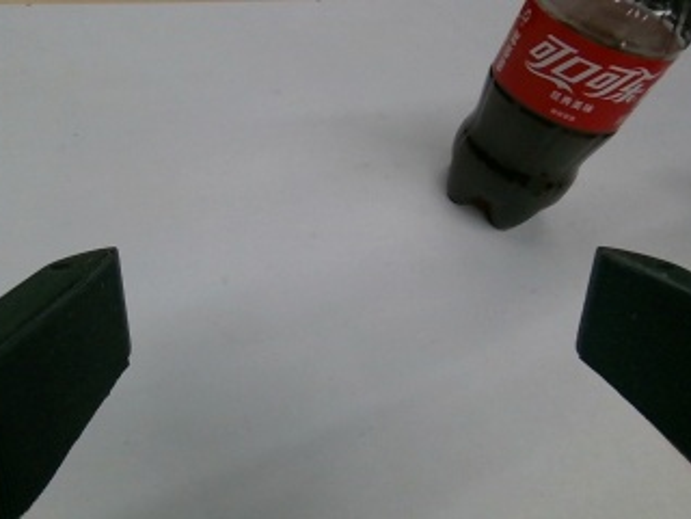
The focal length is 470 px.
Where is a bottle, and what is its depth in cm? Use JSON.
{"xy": [590, 48], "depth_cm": 17.0}
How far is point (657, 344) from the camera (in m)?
0.078
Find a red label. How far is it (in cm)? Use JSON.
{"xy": [579, 81], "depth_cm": 17.8}
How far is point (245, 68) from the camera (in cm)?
28.8
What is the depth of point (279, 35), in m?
0.320
